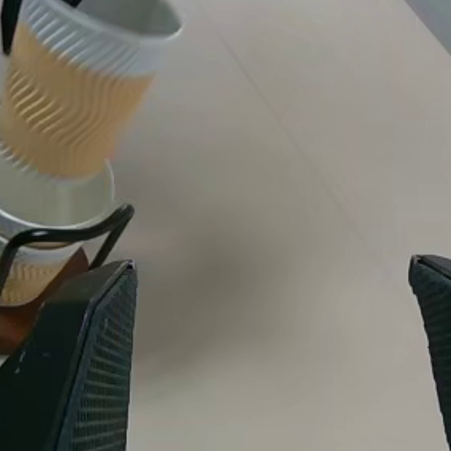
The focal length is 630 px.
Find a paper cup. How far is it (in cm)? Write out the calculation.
Position in the image: (83, 65)
Edge pixels: (11, 56), (149, 85)
Apparent span = sqrt((149 - 11)**2 + (85 - 56)**2) = 141 px
Real span ~ 5.9 cm
Depth = focal length * real span / apparent span = 630 * 5.9 / 141 = 26.4 cm
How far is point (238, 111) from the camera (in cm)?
59.1
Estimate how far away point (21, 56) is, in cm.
26.2
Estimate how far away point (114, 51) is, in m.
0.247
